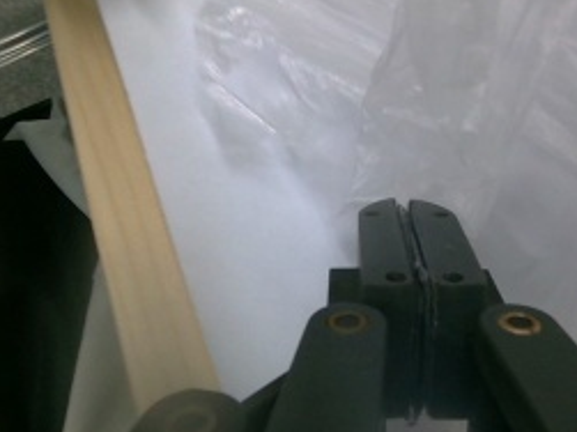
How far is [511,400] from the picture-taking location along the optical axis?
0.06 metres

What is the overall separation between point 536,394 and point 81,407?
0.660 feet

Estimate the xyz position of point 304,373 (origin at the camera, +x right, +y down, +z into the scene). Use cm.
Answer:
(0.2, 1.9, 6.0)

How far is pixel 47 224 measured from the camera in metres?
0.29

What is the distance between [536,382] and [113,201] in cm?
12.3

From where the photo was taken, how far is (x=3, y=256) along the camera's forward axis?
0.25 meters

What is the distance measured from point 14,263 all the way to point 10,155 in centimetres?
9.0

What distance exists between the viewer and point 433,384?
7.7 centimetres

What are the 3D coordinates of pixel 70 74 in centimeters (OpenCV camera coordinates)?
(-7.2, -4.7, 17.8)

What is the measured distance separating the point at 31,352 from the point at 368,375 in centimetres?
21.5

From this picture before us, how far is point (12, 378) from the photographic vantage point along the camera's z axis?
22.3cm

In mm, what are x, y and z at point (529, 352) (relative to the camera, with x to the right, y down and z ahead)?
(31, 18, 61)

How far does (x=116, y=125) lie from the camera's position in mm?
168

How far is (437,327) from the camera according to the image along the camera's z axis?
0.244 ft

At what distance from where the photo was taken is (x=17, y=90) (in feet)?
4.33

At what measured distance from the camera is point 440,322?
2.92 inches
